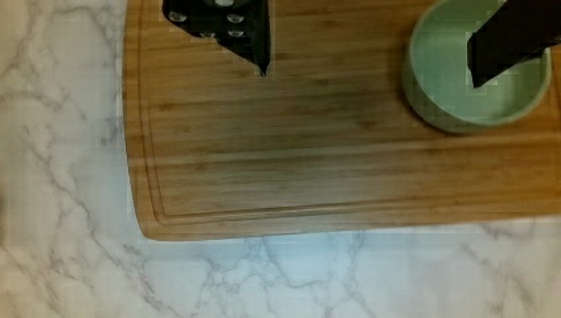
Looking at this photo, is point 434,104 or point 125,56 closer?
point 434,104

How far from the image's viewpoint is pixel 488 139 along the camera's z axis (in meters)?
0.384

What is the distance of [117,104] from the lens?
0.404 meters

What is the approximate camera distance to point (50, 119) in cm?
40.2

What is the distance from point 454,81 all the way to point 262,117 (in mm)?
184

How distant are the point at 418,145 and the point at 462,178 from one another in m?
0.049

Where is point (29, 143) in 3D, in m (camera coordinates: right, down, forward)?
(-0.250, -0.011, 0.398)

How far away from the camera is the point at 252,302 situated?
1.211 ft

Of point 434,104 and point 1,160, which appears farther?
point 1,160

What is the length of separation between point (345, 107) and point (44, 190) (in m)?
0.298

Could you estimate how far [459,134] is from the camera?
38.5cm

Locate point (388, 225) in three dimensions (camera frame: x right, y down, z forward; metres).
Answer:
(0.093, 0.065, 0.373)

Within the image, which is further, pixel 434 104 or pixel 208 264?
pixel 208 264

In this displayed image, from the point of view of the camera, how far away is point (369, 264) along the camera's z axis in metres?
0.374

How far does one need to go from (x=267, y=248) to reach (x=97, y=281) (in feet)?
0.518

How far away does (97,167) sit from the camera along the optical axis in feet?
1.289

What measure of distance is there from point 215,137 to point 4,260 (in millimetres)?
225

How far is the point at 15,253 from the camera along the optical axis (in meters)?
0.379

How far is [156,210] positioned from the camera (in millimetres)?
368

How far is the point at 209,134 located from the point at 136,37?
0.123 meters

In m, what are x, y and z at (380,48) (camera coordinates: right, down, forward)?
(0.093, -0.105, 0.404)
